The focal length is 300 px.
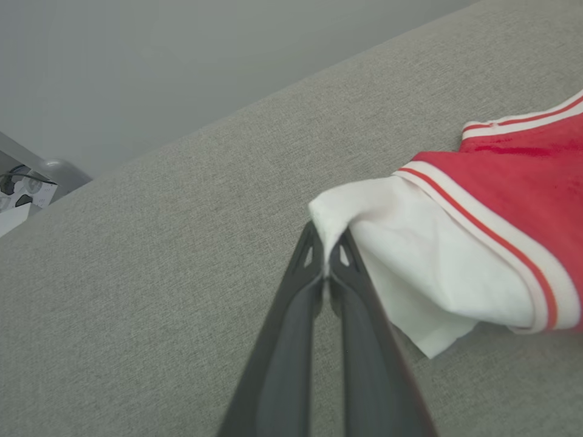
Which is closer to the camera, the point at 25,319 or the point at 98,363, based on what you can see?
the point at 98,363

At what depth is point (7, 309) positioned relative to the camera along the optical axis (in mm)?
239

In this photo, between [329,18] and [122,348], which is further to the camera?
[329,18]

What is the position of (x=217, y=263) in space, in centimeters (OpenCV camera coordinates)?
(-4.9, 3.0, 20.4)

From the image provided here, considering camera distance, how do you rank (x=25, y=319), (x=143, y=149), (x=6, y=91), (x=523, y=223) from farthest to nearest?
(x=143, y=149) > (x=6, y=91) > (x=25, y=319) > (x=523, y=223)

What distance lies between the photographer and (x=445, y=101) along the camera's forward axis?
224mm

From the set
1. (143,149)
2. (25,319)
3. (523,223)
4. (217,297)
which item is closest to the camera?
(523,223)

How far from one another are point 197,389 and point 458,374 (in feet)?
0.466

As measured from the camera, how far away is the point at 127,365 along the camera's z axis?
18.9 cm

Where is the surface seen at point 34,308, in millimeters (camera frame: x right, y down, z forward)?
(-192, 68, 230)

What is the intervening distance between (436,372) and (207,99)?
1.635 feet

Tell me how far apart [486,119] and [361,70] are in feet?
0.409

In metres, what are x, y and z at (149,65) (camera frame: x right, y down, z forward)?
(-0.202, -0.218, 0.423)

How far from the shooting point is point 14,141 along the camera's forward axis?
17.63 inches

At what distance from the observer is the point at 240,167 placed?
242 mm

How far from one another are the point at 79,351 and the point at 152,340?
2.15 inches

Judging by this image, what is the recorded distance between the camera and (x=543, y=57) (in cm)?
22.5

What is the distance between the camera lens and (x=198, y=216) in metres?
0.227

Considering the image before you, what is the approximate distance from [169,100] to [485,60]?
0.440 metres

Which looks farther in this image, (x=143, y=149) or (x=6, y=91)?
(x=143, y=149)

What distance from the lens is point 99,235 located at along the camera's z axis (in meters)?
0.246

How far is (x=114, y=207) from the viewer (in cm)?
25.9

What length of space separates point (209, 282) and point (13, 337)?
159mm
